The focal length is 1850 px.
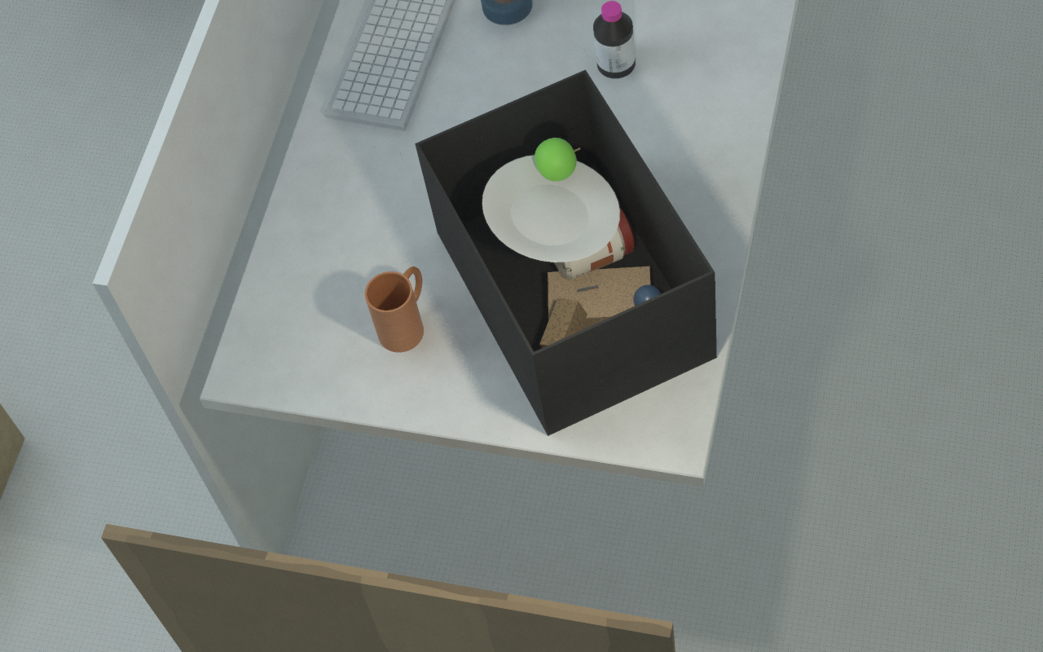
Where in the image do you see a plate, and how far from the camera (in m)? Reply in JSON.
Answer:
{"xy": [550, 211], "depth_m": 2.537}

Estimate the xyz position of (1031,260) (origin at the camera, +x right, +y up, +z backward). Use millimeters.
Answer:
(929, 119, -3367)

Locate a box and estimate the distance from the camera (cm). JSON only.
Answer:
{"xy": [564, 321], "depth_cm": 250.7}

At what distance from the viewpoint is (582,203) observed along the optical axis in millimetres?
2553

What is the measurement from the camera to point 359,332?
2.642m

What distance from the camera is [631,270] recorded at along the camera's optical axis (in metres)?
2.587

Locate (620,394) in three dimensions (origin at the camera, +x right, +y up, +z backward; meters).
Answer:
(0.135, -0.093, -2.521)

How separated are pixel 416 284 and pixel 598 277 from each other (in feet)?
0.848

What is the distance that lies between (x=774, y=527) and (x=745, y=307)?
1.448ft

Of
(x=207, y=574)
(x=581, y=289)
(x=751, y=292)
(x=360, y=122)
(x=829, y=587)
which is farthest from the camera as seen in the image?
(x=751, y=292)

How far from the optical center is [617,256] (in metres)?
2.557

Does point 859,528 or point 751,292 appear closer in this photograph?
point 859,528

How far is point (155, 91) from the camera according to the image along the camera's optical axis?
3.782m

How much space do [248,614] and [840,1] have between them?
189.6 cm

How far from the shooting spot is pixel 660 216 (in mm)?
2503

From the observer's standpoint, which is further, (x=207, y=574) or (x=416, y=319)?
(x=416, y=319)

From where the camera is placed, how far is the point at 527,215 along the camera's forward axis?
252.8 cm

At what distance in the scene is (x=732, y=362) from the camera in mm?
3321

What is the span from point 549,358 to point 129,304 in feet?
1.838
